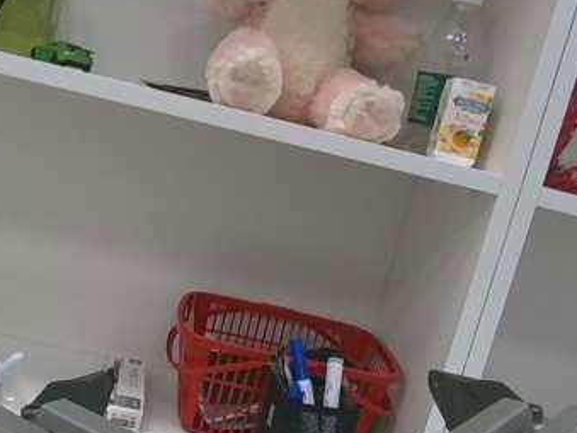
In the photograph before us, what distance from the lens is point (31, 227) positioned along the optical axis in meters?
0.808

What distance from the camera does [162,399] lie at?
768 millimetres

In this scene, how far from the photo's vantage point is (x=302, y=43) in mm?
684

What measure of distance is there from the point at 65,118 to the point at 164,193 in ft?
0.490

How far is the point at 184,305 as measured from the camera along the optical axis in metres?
0.764

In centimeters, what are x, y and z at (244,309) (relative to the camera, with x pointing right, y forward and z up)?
(-5.7, 84.4, -11.8)

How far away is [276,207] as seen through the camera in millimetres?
840

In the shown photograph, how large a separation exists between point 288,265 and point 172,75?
0.275 metres

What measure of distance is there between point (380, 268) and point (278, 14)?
35.2cm

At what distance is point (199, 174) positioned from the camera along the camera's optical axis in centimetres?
82.2

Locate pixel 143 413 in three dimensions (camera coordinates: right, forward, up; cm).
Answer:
(-16.0, 72.4, -21.8)

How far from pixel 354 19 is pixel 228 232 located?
0.969 ft

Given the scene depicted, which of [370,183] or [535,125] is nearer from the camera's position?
[535,125]

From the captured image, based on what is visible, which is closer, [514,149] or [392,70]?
[514,149]

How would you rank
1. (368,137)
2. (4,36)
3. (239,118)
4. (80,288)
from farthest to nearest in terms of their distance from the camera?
1. (80,288)
2. (4,36)
3. (368,137)
4. (239,118)

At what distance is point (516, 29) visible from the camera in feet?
2.184

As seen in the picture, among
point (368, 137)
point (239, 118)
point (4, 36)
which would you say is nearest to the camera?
point (239, 118)

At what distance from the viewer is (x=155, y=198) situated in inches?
32.31

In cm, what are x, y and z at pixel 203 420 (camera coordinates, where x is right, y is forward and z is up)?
(-9.1, 70.1, -21.7)

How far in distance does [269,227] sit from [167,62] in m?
0.238

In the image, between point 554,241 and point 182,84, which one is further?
point 554,241

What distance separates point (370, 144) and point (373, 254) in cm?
29.5

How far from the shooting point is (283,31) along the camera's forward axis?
2.256 feet
